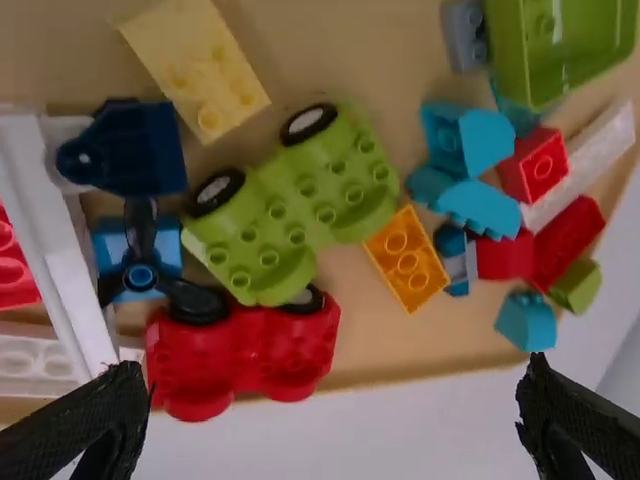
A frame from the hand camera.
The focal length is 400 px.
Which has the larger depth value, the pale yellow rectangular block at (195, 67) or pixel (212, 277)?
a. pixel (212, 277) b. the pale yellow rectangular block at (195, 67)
a.
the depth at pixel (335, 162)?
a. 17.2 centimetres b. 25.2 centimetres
a.
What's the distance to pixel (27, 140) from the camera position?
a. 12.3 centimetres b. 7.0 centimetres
a.
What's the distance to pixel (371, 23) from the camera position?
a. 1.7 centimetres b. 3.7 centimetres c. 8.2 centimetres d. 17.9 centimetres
d.
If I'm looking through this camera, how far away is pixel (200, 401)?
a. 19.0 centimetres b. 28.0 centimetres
a.
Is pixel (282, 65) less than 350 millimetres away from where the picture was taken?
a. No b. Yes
b.
